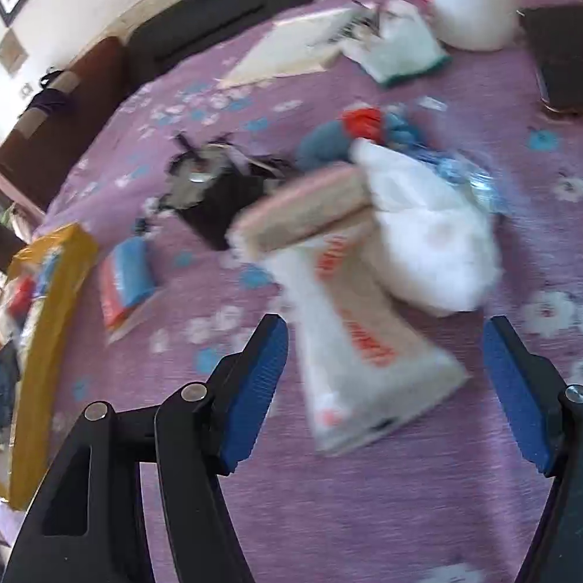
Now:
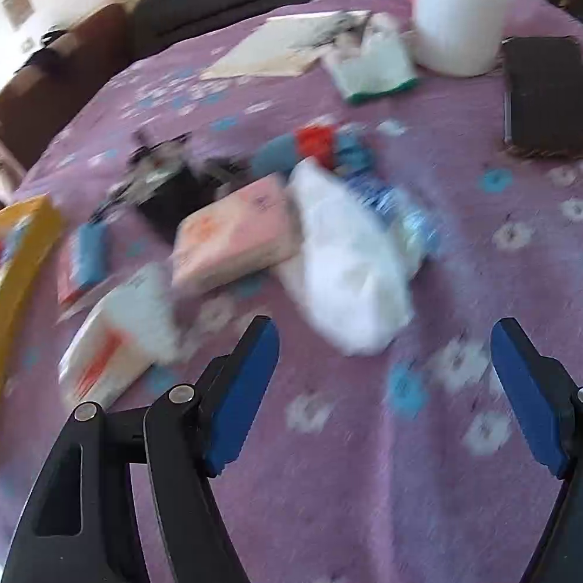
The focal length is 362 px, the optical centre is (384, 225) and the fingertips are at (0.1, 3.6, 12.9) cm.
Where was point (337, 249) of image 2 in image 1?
[414, 216]
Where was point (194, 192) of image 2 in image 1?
[242, 189]
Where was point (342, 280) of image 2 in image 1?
[425, 244]
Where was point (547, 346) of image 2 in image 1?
out of view
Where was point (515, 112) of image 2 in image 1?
[546, 76]
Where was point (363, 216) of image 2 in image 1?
[436, 180]
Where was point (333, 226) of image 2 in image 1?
[406, 194]
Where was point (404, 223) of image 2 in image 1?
[471, 186]
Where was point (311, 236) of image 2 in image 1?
[384, 208]
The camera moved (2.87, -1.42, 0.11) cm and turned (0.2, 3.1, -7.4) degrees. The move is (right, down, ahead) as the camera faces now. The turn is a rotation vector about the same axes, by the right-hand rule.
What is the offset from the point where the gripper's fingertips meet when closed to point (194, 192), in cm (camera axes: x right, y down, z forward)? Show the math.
Match in image 1: (242, 189)
Lens distortion: too large to triangulate
Depth by eye ~ 23.9 cm
Right of the camera ~ -13.9 cm
Down from the camera ~ -2.4 cm
From the fingertips = (right, down, depth) - fingertips = (-13.9, -2.4, 23.9) - (0.1, 3.6, 12.9) = (-14.0, -6.0, 11.0) cm
Between the fingers? no
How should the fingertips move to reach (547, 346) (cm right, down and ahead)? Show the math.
Match in image 1: out of view, so can't triangulate
Depth by eye ~ 15.8 cm
Right of the camera ~ 8.0 cm
Down from the camera ~ 5.9 cm
From the fingertips = (right, down, depth) - fingertips = (8.0, 5.9, 15.8) - (0.1, 3.6, 12.9) = (7.9, 2.3, 2.9) cm
Between the fingers? no
